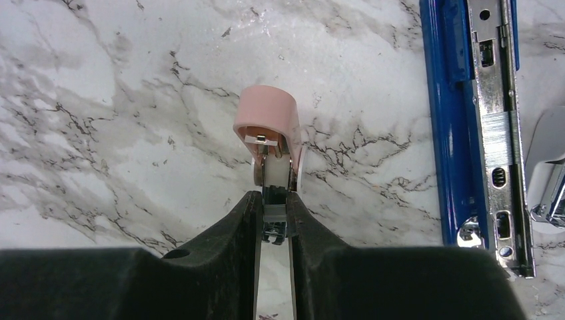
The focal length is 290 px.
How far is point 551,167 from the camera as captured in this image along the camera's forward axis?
14.2 cm

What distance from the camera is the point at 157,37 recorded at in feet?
0.561

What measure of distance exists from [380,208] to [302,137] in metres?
0.063

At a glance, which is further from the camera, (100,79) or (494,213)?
(100,79)

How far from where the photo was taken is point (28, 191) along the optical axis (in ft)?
0.701

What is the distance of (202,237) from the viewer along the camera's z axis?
0.089 m

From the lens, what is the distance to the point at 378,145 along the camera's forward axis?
0.164m

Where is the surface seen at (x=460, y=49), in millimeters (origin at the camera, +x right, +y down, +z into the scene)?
(77, -49, 125)

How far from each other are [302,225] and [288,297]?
0.122 m

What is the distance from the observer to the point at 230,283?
2.71 inches

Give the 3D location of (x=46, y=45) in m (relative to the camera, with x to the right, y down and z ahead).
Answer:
(-0.153, -0.075, 0.184)

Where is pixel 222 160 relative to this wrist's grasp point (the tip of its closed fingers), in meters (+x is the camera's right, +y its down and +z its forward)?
(-0.034, -0.020, 0.033)

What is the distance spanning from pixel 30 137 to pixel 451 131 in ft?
0.887

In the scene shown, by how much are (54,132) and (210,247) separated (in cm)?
18.9

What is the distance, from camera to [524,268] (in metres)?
0.131

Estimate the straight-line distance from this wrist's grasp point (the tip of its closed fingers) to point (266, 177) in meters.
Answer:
0.012

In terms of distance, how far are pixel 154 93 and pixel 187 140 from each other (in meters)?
0.036

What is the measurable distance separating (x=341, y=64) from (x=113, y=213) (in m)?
0.184

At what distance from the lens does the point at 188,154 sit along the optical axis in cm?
18.5

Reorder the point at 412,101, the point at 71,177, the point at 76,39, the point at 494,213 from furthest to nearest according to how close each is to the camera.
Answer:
the point at 71,177, the point at 76,39, the point at 412,101, the point at 494,213

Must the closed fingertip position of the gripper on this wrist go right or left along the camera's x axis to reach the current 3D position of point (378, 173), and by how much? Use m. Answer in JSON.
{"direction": "right", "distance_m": 0.060}

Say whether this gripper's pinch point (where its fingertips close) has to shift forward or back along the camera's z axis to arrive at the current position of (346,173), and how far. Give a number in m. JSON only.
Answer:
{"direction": "forward", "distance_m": 0.021}

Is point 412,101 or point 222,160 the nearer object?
point 412,101

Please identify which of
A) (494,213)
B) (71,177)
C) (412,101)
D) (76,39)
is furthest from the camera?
(71,177)

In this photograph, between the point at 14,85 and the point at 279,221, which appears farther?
the point at 14,85

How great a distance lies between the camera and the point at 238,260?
0.080m

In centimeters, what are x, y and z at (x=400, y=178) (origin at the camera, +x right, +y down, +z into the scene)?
(6.7, 1.0, 16.6)
